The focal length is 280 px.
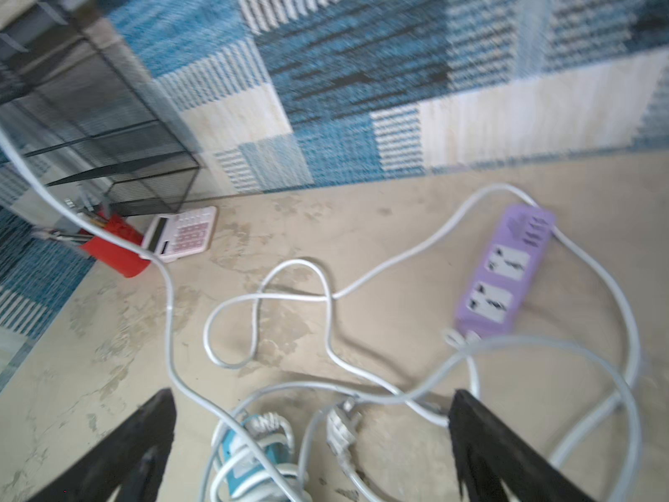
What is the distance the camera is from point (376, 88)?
1.356ft

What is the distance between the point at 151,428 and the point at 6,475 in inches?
25.44

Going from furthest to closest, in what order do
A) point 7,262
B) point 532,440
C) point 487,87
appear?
point 7,262
point 487,87
point 532,440

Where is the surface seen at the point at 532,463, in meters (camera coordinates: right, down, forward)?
(0.045, 0.046, 0.070)

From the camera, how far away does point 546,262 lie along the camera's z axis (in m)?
0.344

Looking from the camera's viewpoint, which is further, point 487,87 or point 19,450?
point 19,450

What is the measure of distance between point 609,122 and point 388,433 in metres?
0.449

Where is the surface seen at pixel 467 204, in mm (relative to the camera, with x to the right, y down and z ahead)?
(187, -62, 418)

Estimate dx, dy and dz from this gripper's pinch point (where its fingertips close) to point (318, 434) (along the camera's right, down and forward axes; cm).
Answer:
(-1.3, 14.2, 22.2)

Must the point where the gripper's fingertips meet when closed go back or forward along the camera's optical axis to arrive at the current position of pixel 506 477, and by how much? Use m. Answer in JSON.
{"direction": "back", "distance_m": 0.021}

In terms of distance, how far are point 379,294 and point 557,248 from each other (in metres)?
0.211

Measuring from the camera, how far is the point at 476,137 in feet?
1.439

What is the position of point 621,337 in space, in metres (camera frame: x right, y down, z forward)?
(0.267, 0.076, 0.288)

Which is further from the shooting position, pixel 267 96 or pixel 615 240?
pixel 267 96

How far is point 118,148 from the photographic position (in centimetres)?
60.6

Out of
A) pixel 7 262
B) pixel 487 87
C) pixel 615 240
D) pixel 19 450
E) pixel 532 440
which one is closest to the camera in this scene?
pixel 532 440

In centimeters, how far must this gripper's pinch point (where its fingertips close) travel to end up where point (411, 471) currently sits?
24.6

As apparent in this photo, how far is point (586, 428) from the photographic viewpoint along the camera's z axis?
10.11 inches

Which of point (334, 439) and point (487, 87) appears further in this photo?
point (487, 87)

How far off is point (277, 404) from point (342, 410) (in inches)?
3.55

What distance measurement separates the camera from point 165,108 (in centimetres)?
51.6

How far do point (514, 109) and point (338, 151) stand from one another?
10.30 inches

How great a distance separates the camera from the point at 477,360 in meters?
0.311

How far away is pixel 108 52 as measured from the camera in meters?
0.445

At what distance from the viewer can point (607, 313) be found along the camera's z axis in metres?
0.301

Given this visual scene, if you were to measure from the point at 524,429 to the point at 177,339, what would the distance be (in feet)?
1.551

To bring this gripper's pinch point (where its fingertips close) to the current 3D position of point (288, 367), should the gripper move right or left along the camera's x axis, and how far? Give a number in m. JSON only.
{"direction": "left", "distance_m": 0.055}
